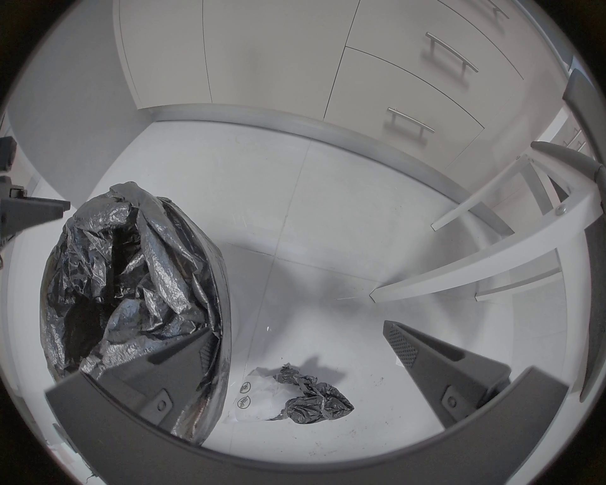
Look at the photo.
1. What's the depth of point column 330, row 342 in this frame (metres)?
0.306 metres
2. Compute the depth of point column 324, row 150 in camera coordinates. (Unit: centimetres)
52.6 centimetres
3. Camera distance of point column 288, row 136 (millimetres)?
525 millimetres
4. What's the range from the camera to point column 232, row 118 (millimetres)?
491 millimetres
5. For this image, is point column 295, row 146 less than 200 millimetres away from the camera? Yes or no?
no
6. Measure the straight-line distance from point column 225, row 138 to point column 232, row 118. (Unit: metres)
0.102 metres
